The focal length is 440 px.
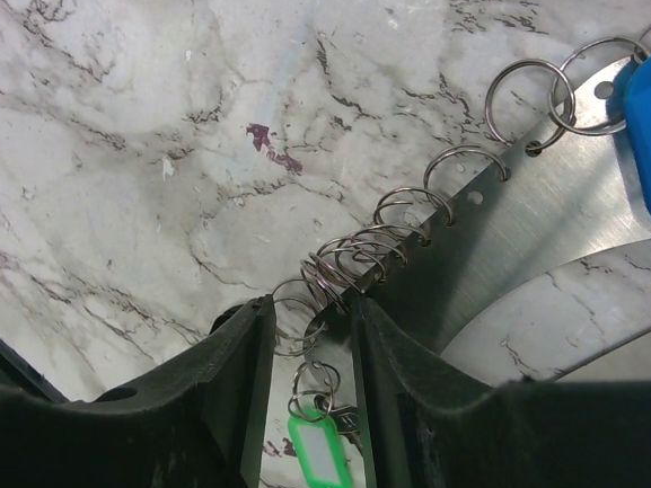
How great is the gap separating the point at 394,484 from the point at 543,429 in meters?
0.046

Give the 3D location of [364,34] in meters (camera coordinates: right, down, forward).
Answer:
(0.012, -0.062, 0.131)

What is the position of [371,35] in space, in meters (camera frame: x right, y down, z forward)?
(0.014, -0.062, 0.131)

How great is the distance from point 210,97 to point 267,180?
0.037 m

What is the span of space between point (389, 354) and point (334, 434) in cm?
10.6

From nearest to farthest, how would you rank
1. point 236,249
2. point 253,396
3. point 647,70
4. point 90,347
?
1. point 647,70
2. point 253,396
3. point 236,249
4. point 90,347

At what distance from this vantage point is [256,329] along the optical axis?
122 millimetres

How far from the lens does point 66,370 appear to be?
10.02 inches

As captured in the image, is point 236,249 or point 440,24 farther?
point 236,249

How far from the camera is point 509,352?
141 mm

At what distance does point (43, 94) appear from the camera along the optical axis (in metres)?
0.195

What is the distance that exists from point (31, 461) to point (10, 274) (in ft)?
0.852

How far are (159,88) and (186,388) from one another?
5.18 inches

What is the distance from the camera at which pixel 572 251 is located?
0.125m

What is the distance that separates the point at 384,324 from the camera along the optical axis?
112mm

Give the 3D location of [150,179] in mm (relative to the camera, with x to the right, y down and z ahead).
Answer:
(-72, -27, 183)

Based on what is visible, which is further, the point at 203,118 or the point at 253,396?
the point at 203,118

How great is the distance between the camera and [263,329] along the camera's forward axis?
132 millimetres

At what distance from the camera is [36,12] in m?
0.183

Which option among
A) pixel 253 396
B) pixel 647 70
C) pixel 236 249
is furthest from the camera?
pixel 236 249

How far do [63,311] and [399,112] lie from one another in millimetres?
209

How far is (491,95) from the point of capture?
122 millimetres

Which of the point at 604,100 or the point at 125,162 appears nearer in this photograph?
the point at 604,100
